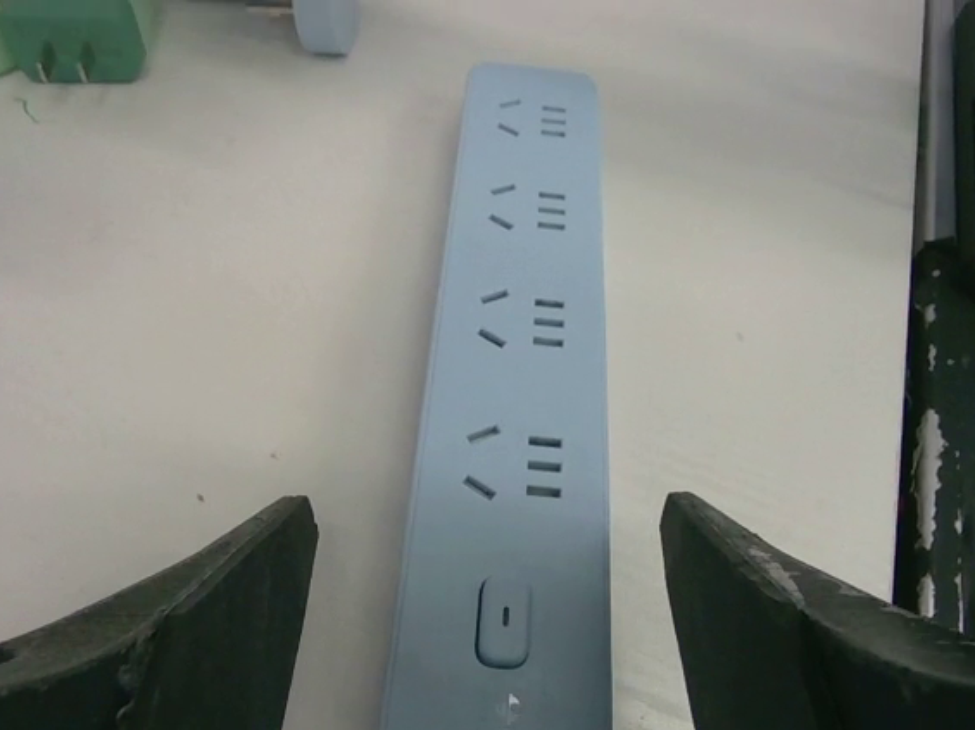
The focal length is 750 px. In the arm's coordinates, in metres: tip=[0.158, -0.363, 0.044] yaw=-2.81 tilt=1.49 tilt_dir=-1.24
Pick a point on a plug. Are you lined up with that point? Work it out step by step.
Plug: pixel (76, 42)
Spot straight below the gripper: (485, 532)
Gap right in the picture ≈ -0.141 m
Gap up in the picture ≈ 0.182 m
Picture right, in the arm's axes = (cos(yaw), sin(yaw)) = (cos(-2.81), sin(-2.81)) = (-0.946, -0.326)
Picture up, in the arm's axes = (-sin(yaw), cos(yaw)) = (0.326, -0.946)
Move = gap right · picture right + gap up · picture up = -0.141 · (-0.946, -0.326) + 0.182 · (0.326, -0.946) = (0.193, -0.126) m
Goal = tip + move = (0.158, -0.363) + (0.193, -0.126) = (0.351, -0.489) m
Length of the move = √(0.193² + (-0.126)²) = 0.230 m
Lined up (within 0.02 m)? 0.230 ≥ 0.02, so no
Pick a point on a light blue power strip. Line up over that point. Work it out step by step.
Light blue power strip: pixel (499, 685)
Spot straight below the gripper: (485, 532)
Gap right in the picture ≈ 0.003 m
Gap up in the picture ≈ -0.031 m
Picture right, in the arm's axes = (cos(yaw), sin(yaw)) = (cos(-2.81), sin(-2.81)) = (-0.946, -0.326)
Picture up, in the arm's axes = (-sin(yaw), cos(yaw)) = (0.326, -0.946)
Move = gap right · picture right + gap up · picture up = 0.003 · (-0.946, -0.326) + (-0.031) · (0.326, -0.946) = (-0.013, 0.028) m
Goal = tip + move = (0.158, -0.363) + (-0.013, 0.028) = (0.145, -0.335) m
Length of the move = √((-0.013)² + 0.028²) = 0.031 m
Lined up before the move (within 0.02 m)? 0.031 ≥ 0.02, so no
